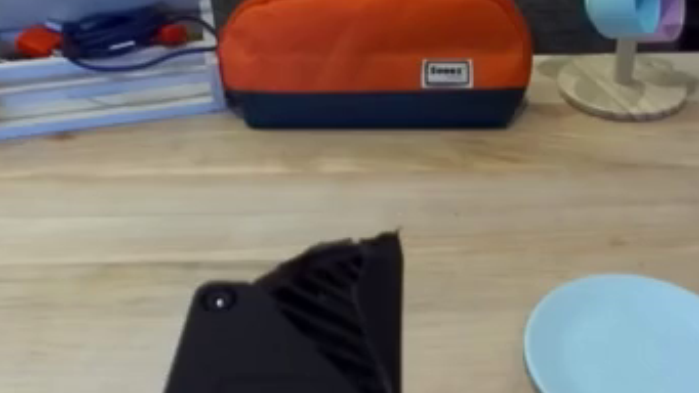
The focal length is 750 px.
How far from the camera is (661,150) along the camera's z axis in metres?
0.521

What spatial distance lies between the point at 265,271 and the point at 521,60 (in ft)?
0.814

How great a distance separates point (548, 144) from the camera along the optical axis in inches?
21.03

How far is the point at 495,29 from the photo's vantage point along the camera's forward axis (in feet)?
1.752

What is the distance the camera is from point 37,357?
0.399m

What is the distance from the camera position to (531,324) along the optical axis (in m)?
0.385

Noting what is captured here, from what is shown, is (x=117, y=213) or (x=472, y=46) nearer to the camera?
(x=117, y=213)

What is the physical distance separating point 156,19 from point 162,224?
208mm

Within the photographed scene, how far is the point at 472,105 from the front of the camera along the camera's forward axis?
54.9 centimetres

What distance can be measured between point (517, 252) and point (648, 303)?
0.082m

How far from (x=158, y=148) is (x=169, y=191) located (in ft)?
0.196

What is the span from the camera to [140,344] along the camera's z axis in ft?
1.315

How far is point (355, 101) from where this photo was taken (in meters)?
0.554

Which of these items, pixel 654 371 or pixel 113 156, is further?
pixel 113 156

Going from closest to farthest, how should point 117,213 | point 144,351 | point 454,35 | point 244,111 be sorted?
point 144,351 → point 117,213 → point 454,35 → point 244,111

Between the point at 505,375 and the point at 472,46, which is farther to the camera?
the point at 472,46

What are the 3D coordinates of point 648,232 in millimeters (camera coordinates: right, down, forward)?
(185, 22, 449)

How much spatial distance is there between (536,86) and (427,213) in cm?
19.4

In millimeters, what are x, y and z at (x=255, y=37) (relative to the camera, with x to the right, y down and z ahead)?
(-68, -115, 548)

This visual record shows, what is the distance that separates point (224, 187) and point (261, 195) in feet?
0.092

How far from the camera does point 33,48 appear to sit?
60.9cm

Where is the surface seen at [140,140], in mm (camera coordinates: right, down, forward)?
(-155, -42, 569)

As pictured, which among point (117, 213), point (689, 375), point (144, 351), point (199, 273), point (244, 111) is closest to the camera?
point (689, 375)
